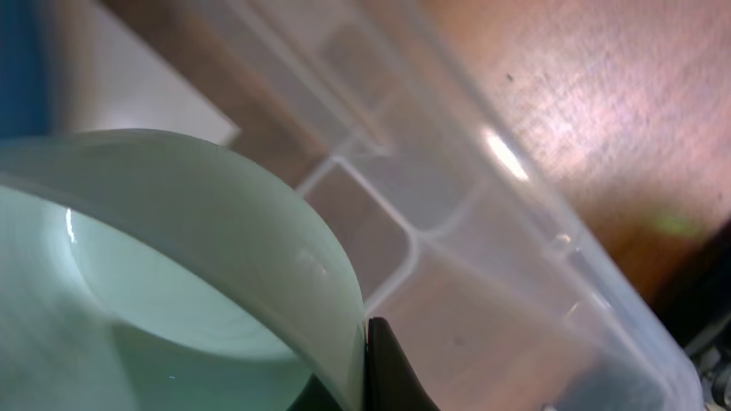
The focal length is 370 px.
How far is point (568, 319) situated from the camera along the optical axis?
25.1cm

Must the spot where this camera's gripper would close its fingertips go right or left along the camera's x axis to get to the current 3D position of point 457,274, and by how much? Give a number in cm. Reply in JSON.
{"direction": "right", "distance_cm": 5.5}

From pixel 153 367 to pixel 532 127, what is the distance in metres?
0.214

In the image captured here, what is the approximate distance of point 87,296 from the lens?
12.0 cm

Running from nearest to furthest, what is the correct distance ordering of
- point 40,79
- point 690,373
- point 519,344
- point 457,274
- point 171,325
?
point 171,325 < point 40,79 < point 457,274 < point 519,344 < point 690,373

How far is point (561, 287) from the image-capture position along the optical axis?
24.4 cm

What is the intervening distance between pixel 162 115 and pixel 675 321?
1.160ft

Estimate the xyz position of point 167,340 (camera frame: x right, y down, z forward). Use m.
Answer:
(-0.070, 0.047, 0.128)

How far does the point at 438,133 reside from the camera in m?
0.200

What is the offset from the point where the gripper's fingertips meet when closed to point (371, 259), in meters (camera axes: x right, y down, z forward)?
(0.004, -0.004, 0.113)

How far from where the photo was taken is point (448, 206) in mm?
211

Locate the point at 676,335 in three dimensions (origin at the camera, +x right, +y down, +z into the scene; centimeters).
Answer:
(22.1, 9.2, 26.2)

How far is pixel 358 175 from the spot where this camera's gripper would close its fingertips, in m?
0.112

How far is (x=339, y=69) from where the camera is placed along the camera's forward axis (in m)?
0.181

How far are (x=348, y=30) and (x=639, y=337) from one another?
11.51 inches

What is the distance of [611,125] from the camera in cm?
22.4

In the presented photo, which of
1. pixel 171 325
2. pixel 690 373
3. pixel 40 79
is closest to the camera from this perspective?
pixel 171 325

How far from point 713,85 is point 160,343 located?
0.336 meters

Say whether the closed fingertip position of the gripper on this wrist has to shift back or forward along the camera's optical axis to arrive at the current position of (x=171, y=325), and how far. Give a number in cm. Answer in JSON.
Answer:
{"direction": "forward", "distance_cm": 3.1}

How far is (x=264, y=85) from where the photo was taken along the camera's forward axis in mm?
175

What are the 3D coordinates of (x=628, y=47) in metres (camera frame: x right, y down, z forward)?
(0.153, -0.093, 0.215)

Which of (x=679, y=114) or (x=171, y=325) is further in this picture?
(x=679, y=114)

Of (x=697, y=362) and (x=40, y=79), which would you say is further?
(x=697, y=362)

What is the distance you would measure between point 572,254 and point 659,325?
0.350 ft

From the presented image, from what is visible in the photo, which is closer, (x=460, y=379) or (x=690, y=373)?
(x=460, y=379)

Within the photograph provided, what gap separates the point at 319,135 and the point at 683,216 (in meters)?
0.256

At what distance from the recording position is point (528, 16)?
19.7cm
